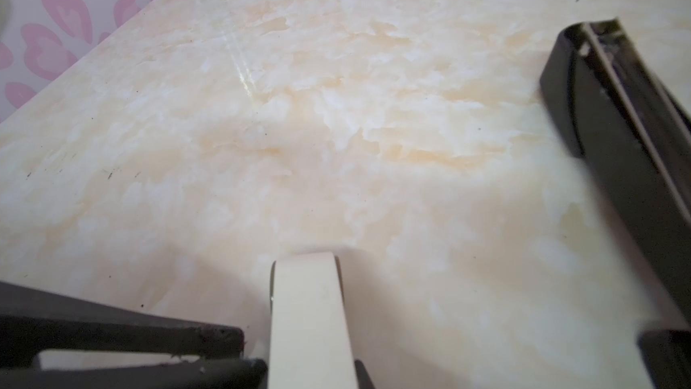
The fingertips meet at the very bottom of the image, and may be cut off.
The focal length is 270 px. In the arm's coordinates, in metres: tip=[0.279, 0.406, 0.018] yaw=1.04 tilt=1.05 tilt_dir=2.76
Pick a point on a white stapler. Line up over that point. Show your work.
White stapler: pixel (312, 337)
Going straight down, the gripper lands at: (311, 378)
Gap right in the image ≈ 0.006 m
Gap up in the image ≈ 0.007 m
Image right, in the arm's axes = (cos(yaw), sin(yaw)) = (cos(1.04), sin(1.04)) = (0.506, 0.862)
Image up, in the arm's axes = (-sin(yaw), cos(yaw)) = (-0.862, 0.506)
Move = gap right * image right + gap up * image up = 0.006 * (0.506, 0.862) + 0.007 * (-0.862, 0.506) = (-0.003, 0.009) m
New position = tip + move = (0.279, 0.406) + (-0.003, 0.009) = (0.276, 0.415) m
Distance to move = sqrt((-0.003)^2 + 0.009^2) = 0.009 m
Lined up already (within 0.02 m)? 0.009 < 0.02, so yes
